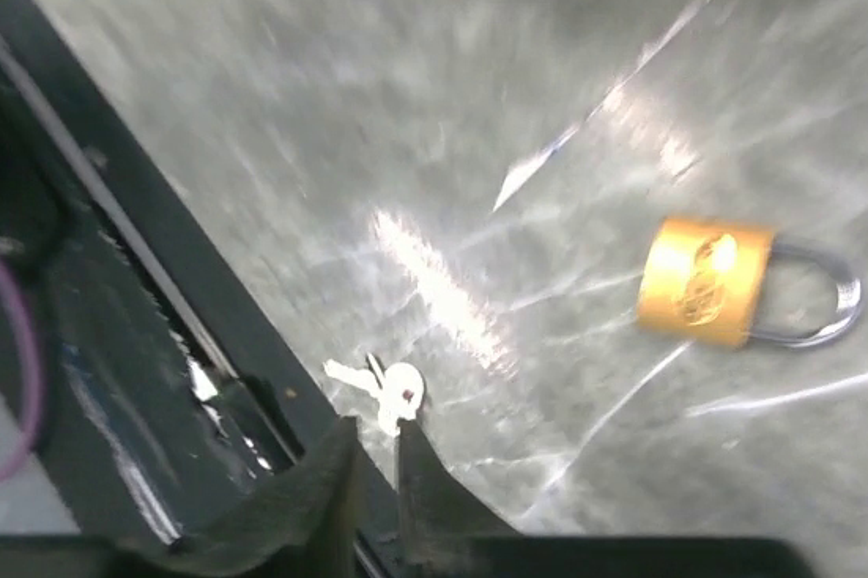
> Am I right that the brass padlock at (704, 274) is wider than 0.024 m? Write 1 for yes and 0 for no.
1
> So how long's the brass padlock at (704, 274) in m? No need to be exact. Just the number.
0.06
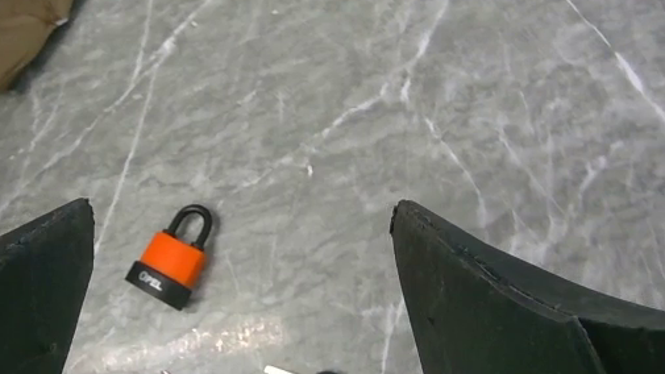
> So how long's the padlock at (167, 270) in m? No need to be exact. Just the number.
0.07
